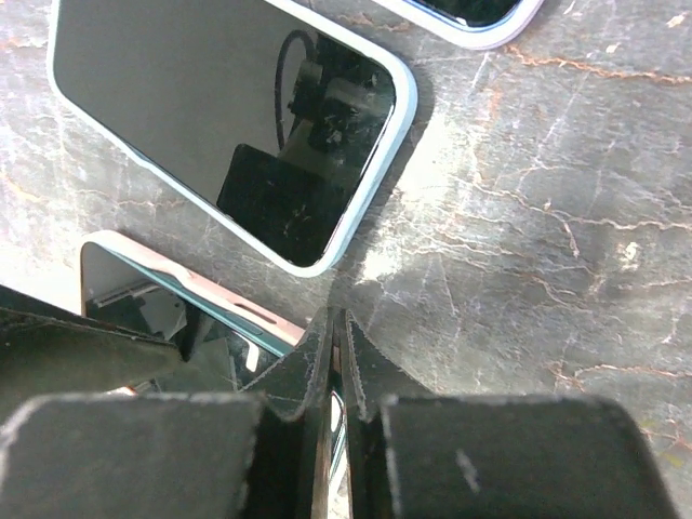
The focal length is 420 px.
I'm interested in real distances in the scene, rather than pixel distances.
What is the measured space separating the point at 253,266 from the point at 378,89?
84 mm

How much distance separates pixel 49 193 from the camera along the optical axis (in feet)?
0.71

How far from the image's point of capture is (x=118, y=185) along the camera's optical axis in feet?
0.62

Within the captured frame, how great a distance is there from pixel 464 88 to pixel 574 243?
0.172 ft

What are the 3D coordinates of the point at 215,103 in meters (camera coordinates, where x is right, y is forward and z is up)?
(-0.043, 0.142, 0.053)

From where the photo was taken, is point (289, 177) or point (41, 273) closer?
point (289, 177)

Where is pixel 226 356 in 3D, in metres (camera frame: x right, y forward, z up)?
(-0.048, 0.172, -0.039)

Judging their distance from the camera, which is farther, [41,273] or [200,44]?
[41,273]

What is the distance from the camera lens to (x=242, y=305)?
0.17 metres

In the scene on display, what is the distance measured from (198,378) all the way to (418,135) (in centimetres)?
13.7

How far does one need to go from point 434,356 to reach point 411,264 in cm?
3.2

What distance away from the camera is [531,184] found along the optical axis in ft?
0.38

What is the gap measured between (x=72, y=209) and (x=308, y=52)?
157 millimetres

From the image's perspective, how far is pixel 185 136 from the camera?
15.1 centimetres

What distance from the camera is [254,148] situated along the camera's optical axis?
13.9cm

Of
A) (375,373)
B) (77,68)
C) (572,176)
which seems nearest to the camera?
(375,373)

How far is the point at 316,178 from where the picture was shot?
0.431ft

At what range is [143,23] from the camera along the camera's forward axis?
14.7 cm

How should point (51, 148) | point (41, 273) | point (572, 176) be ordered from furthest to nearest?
point (41, 273), point (51, 148), point (572, 176)

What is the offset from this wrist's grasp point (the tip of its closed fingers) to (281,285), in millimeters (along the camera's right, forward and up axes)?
(-22, 14, 11)

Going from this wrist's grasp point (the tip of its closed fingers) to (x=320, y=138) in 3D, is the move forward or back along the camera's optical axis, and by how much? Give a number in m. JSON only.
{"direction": "back", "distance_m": 0.022}

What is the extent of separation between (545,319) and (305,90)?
98 mm

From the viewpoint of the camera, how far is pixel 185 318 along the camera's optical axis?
174mm

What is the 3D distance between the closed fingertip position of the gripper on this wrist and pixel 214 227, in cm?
6.4

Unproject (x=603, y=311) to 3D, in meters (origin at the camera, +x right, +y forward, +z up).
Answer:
(0.071, 0.115, -0.014)

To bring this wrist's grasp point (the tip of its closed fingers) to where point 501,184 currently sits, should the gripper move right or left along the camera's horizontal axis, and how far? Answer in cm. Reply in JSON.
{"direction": "right", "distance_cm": 4.6}
